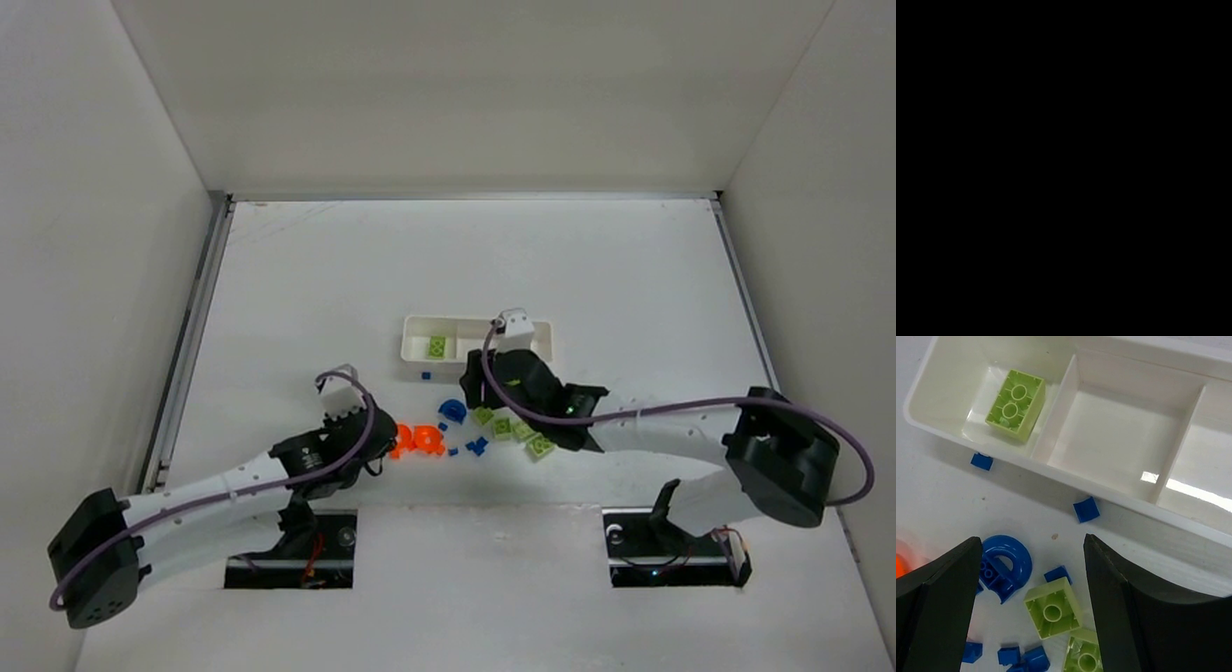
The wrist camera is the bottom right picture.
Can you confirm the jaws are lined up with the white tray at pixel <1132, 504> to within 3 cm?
No

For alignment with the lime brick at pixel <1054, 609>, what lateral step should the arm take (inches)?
0.5 in to the right

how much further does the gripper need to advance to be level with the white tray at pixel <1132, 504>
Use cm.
1.4 cm

